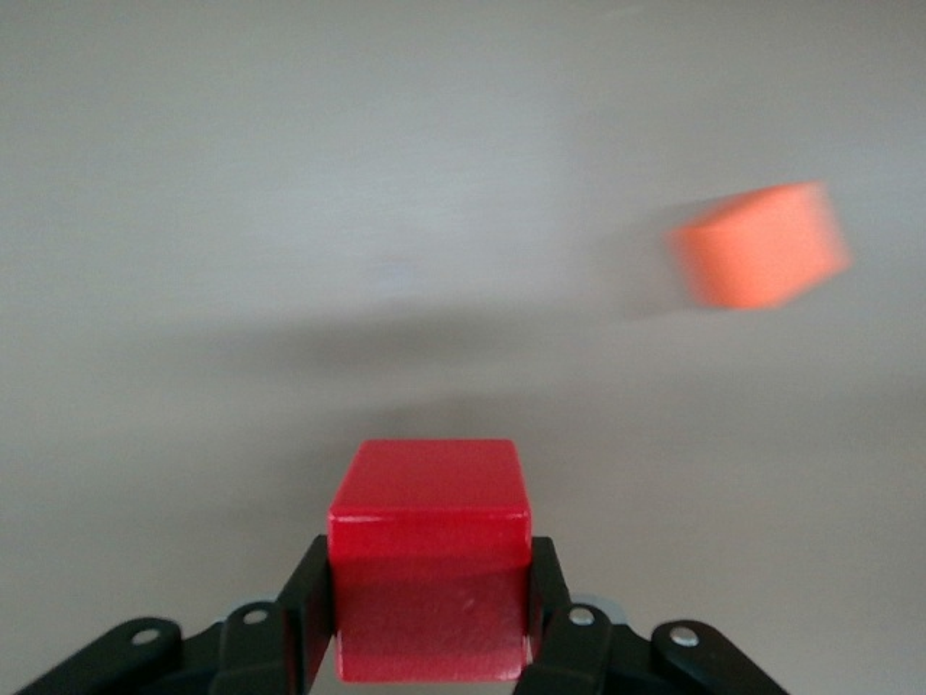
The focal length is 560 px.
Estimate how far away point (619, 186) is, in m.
0.304
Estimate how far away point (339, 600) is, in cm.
13.9
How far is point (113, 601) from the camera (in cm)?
31.8
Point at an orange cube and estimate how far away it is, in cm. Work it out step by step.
Location: (770, 245)
Edges: (739, 195), (785, 301)
Apparent size = sqrt((785 - 739)^2 + (301 - 195)^2) = 116 px
Physical size ≈ 6.3 cm
Depth = focal length * physical size / apparent size = 560 * 6.3 / 116 = 30.4 cm
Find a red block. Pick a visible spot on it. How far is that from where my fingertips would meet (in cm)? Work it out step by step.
Where the fingertips would meet: pixel (432, 565), depth ≈ 16.4 cm
Red block: pixel (428, 514), depth ≈ 13.6 cm
Ahead = object depth - fingertip depth = 13.6 - 16.4 = -2.8 cm
Right of the fingertips ≈ 0.1 cm
Down from the fingertips ≈ -2.3 cm
Total distance = sqrt(ahead^2 + right^2 + down^2) = sqrt((-2.8)^2 + 0.1^2 + (-2.3)^2) = 3.6 cm
